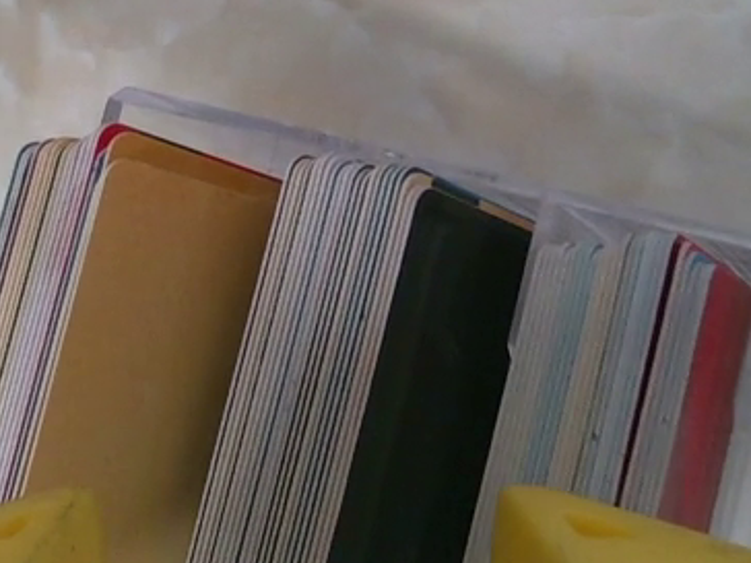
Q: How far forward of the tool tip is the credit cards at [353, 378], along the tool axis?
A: 0.017 m
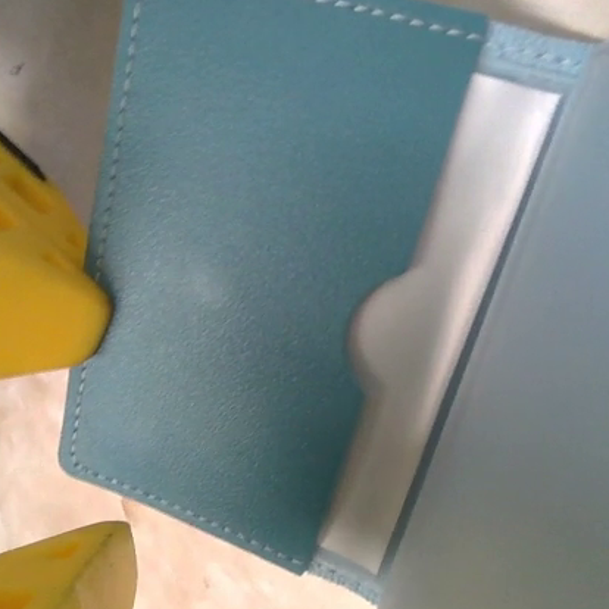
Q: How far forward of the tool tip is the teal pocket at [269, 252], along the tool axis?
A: 0.028 m
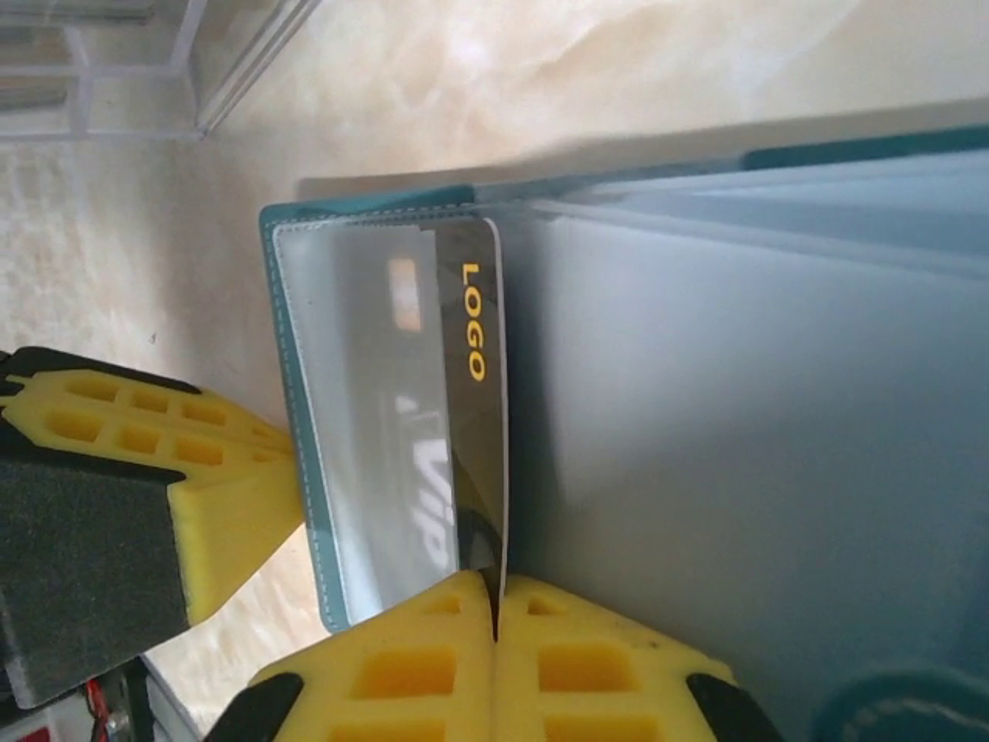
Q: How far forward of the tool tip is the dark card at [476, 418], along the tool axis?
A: 0.013 m
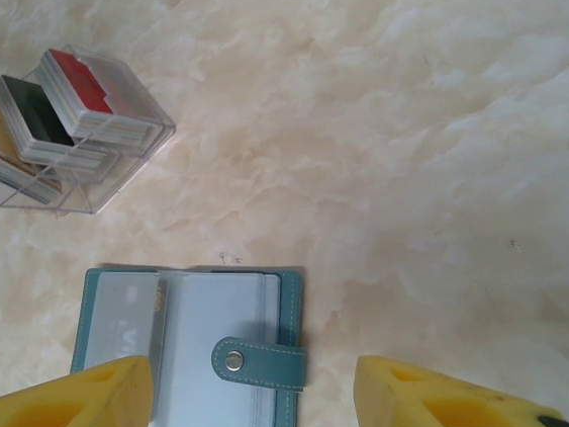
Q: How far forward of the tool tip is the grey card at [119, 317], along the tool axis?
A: 0.140 m
